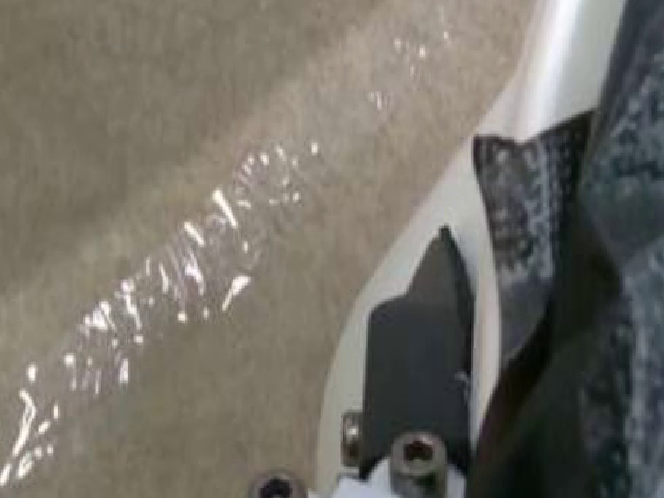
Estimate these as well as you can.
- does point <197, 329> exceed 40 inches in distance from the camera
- No
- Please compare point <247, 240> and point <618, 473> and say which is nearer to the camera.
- Point <618, 473>
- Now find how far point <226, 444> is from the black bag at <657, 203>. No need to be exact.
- 14 inches
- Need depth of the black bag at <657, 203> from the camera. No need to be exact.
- 3 inches
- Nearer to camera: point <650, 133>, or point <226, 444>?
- Point <650, 133>
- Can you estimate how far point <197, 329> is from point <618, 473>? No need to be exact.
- 15 inches
